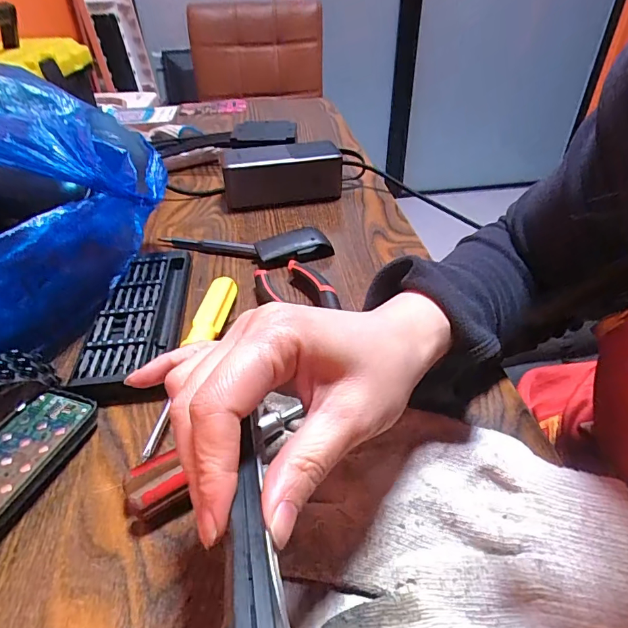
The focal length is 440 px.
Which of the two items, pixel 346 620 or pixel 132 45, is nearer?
pixel 346 620

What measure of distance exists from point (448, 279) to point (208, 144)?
40.9cm

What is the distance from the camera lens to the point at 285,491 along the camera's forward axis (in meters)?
0.141

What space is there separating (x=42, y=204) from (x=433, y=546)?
0.382 meters

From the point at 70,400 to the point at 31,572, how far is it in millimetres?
91

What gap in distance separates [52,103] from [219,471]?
1.100 feet

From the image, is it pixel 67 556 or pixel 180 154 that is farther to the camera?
pixel 180 154

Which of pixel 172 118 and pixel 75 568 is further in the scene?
pixel 172 118

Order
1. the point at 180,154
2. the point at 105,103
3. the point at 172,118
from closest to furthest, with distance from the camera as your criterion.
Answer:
the point at 180,154
the point at 172,118
the point at 105,103

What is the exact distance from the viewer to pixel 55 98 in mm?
339

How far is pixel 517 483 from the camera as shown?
21.7 centimetres

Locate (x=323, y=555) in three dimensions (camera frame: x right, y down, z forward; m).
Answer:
(0.004, 0.109, 0.200)

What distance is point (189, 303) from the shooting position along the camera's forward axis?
0.356 metres

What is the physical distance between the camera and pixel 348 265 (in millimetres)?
392

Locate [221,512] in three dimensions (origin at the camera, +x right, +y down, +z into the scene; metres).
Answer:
(-0.029, 0.061, 0.136)

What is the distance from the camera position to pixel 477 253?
283 mm

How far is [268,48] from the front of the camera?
108.2 centimetres

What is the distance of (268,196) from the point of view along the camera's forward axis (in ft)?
1.542

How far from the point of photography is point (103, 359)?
0.951 ft

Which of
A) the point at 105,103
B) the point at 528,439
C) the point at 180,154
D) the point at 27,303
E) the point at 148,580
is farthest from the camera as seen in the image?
the point at 105,103

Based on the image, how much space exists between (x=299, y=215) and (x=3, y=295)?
27.8 cm

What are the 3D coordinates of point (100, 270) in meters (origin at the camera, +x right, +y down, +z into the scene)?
(-0.161, -0.033, 0.333)

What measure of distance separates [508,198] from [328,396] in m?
1.948
